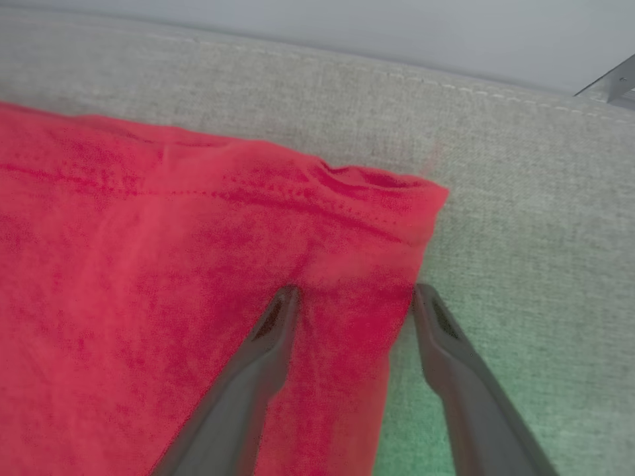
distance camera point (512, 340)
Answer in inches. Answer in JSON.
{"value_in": 5.0}
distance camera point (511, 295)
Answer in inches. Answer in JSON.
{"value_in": 5.0}
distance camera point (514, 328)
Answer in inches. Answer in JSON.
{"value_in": 5.0}
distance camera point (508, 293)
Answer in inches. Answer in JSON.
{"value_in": 5.0}
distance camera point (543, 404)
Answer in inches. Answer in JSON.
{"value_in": 4.9}
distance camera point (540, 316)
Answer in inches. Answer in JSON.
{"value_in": 5.1}
